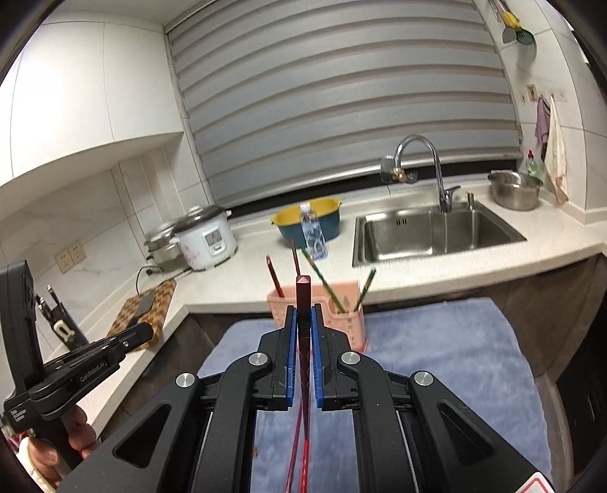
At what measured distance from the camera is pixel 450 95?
0.721 m

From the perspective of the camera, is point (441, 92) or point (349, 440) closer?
point (349, 440)

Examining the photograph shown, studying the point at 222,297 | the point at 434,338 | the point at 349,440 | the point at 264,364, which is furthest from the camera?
the point at 222,297

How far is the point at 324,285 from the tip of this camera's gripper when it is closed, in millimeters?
346

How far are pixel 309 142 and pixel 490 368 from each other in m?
1.052

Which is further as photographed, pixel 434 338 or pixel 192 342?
pixel 192 342

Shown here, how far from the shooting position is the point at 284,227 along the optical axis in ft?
2.710

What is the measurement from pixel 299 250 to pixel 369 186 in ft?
1.642

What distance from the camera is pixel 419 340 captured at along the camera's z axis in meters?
0.411

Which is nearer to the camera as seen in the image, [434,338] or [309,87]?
[434,338]

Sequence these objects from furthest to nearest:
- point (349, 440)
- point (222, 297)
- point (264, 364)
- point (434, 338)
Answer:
point (222, 297), point (434, 338), point (349, 440), point (264, 364)

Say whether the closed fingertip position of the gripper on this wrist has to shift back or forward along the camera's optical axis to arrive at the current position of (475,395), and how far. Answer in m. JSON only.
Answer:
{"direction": "forward", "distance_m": 0.123}

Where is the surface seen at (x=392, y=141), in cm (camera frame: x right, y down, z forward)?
(38.9, -50.3, 90.6)

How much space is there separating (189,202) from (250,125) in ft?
1.883

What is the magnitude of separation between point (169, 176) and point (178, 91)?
508 millimetres

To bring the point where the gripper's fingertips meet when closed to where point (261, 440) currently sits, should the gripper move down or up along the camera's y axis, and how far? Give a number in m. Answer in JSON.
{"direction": "down", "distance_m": 0.282}

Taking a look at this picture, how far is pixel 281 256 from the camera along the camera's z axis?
860 mm

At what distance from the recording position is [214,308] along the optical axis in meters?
0.697

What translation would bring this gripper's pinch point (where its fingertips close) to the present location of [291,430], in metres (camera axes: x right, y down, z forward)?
(-0.025, 0.263, 0.190)

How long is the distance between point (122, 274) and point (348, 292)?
1196 mm

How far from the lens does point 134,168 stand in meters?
0.990

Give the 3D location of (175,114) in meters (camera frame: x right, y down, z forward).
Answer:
(-0.689, -0.749, 0.946)

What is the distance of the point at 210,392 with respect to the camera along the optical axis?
0.204 ft

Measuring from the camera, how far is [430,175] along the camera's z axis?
3.159 feet

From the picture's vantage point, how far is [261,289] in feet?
2.265

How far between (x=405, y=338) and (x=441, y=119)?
0.947 m

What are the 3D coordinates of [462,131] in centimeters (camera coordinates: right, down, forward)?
(72.0, -56.8, 78.6)
